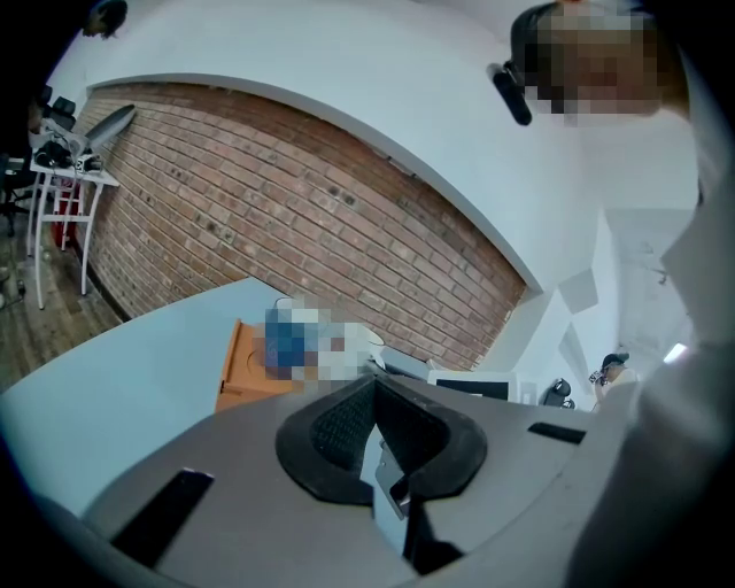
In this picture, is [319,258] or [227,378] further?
[319,258]

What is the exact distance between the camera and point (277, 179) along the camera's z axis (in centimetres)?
53.5

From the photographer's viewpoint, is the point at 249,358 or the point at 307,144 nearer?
the point at 249,358

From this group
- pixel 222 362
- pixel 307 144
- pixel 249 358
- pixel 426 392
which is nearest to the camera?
pixel 426 392

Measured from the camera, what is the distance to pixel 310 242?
60.8cm

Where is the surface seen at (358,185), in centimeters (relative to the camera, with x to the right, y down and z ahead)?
(-4.1, -40.6, 59.0)

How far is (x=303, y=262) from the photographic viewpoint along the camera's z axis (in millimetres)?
619

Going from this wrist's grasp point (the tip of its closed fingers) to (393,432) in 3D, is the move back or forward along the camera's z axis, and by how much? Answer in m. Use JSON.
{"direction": "back", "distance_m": 0.023}

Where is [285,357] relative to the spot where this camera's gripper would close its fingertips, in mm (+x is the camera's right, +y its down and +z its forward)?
(-109, 24, 79)

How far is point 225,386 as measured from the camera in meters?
0.14

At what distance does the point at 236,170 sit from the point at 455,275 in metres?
1.02

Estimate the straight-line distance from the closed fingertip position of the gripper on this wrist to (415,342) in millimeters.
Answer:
710

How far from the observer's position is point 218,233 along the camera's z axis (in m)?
0.54

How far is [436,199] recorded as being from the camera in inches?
25.39

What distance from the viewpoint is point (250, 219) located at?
0.55 metres

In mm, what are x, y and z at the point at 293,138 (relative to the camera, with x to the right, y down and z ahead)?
(-295, -600, 504)

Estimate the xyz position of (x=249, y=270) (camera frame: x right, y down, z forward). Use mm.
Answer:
(-463, -88, 588)

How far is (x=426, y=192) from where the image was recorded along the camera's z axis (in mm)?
633

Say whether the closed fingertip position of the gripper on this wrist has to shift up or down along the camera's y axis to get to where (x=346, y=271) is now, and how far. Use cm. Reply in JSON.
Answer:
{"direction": "up", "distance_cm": 13.6}

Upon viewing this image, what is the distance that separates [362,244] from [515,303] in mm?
934

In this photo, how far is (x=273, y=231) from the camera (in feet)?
1.89

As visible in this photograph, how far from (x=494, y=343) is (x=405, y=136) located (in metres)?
1.10

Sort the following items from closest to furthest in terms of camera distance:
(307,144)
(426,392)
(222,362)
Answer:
1. (426,392)
2. (222,362)
3. (307,144)

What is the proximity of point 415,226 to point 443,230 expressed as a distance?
0.13 m

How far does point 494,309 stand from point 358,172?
929mm

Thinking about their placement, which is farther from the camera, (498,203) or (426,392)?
(498,203)

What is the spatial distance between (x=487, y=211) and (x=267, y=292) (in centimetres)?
86.5
